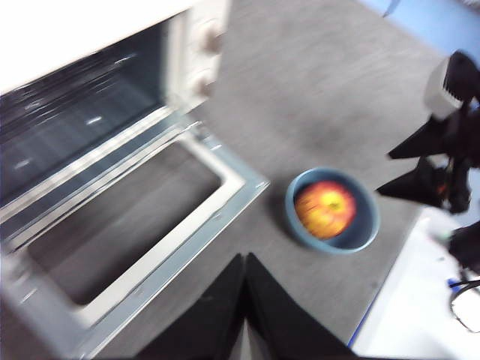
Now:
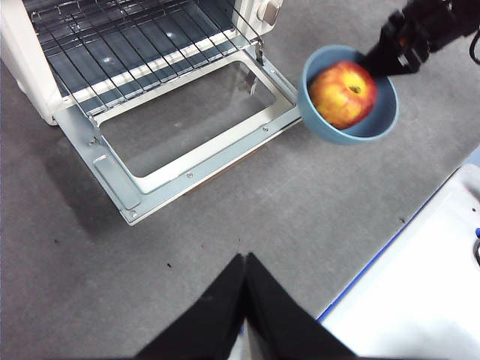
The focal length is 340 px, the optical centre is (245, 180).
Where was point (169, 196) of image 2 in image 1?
[118, 327]
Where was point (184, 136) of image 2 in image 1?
[130, 235]
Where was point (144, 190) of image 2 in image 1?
[87, 326]
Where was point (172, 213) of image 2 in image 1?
[124, 336]
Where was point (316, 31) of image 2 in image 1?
[257, 90]
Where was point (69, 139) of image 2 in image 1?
out of view
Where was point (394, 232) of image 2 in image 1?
[369, 301]
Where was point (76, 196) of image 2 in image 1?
[6, 340]
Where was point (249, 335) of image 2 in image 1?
on the gripper
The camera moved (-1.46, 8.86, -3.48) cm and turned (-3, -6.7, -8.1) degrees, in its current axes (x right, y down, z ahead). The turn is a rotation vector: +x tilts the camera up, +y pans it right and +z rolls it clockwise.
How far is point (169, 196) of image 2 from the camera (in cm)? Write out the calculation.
In image 1: (118, 327)
Lens distortion: small
Corrected for the turn = (118, 327) rotated by (3, 6.7, 8.1) degrees = (147, 286)
Parallax in y = 286 - 196 = 90 px
Pixels from centre = 286 - 180 = 106 px
Depth = (focal length * move down - pixels from centre * move ahead) / parallax = (340 * 8.86 - 106 * (-3.48)) / 90 = (3012.4 - (-368.88)) / 90 = 3381.28 / 90 = 37.6 cm
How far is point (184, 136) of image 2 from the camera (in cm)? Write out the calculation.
In image 1: (130, 235)
Lens distortion: small
Corrected for the turn = (130, 235) rotated by (3, 6.7, 8.1) degrees = (168, 202)
Parallax in y = 202 - 136 = 66 px
Pixels from centre = 202 - 180 = 22 px
Depth = (focal length * move down - pixels from centre * move ahead) / parallax = (340 * 8.86 - 22 * (-3.48)) / 66 = (3012.4 - (-76.56)) / 66 = 3088.96 / 66 = 46.8 cm
